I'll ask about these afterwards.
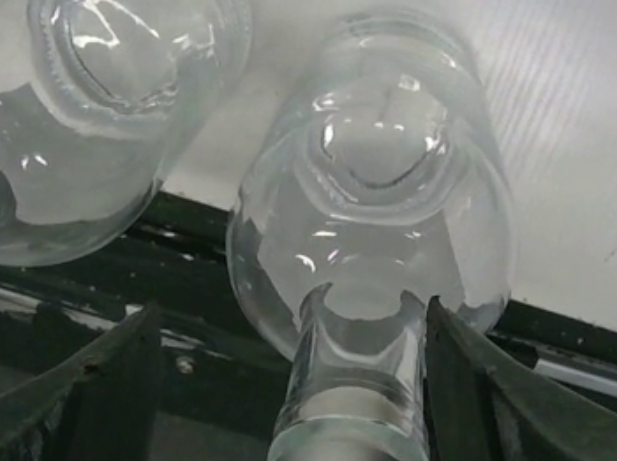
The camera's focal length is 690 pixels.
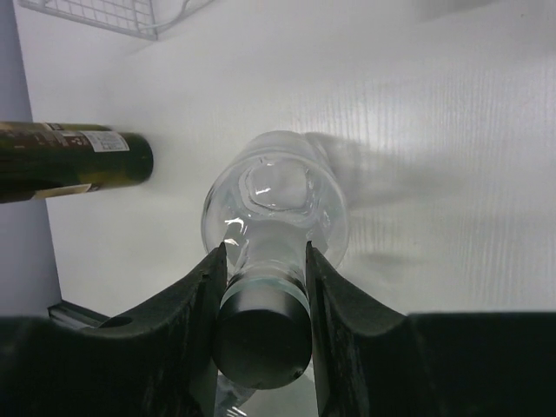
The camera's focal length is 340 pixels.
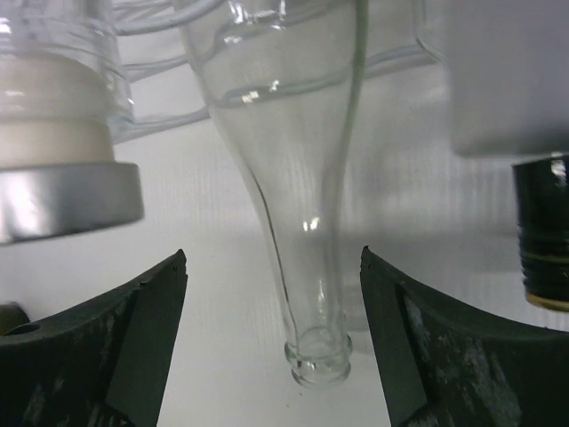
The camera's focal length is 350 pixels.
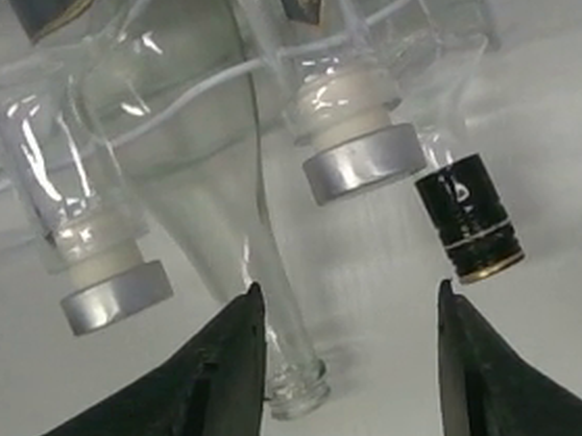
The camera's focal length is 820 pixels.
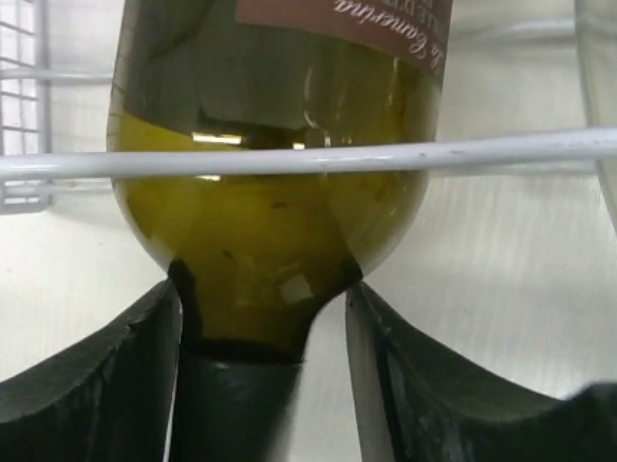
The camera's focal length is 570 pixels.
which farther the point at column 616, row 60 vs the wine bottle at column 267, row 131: the point at column 616, row 60
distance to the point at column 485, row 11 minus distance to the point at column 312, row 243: 6.5 centimetres
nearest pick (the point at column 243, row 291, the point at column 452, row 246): the point at column 243, row 291
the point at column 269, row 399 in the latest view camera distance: 12.0 centimetres
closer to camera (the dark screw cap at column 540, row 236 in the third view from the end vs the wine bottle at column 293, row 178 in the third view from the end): the dark screw cap
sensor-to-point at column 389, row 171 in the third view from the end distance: 17.7 centimetres
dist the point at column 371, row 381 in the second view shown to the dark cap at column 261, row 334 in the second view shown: 5.5 centimetres
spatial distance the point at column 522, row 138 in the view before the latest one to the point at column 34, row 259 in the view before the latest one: 25.2 centimetres
